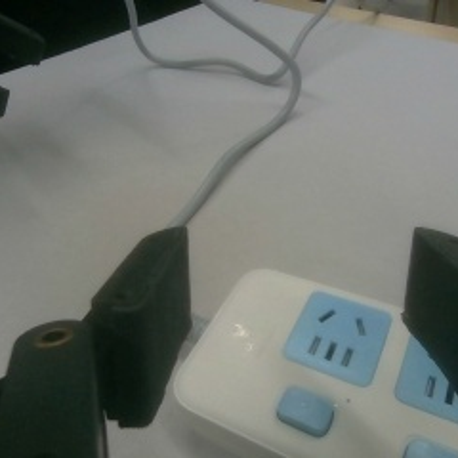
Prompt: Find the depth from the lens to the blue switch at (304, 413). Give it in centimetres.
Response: 13.5 cm

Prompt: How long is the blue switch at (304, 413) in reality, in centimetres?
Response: 1.7 cm

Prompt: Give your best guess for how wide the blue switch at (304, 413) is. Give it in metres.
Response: 0.012 m

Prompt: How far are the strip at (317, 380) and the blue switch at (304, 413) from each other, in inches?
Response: 0.5 in

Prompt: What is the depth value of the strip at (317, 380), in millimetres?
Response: 145 mm

